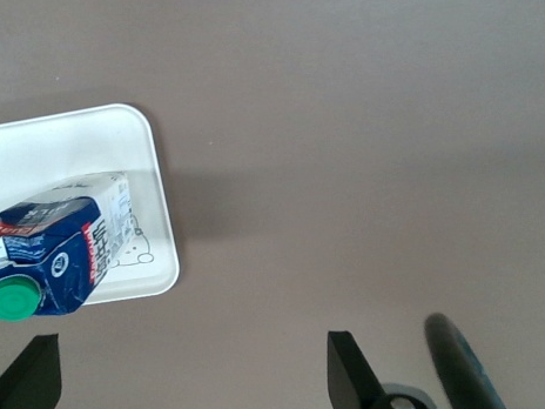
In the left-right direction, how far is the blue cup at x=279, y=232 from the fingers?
I can't see the blue cup here.
How far does the milk at x=52, y=255 sit to either side of the jaws?
105 millimetres left to line up with the milk at x=52, y=255.
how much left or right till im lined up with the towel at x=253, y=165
The camera can't see the towel from here.
After a 200 millimetres push forward along its pointing axis, is the end effector still shy of the tray at x=21, y=155? Answer yes or no.
yes
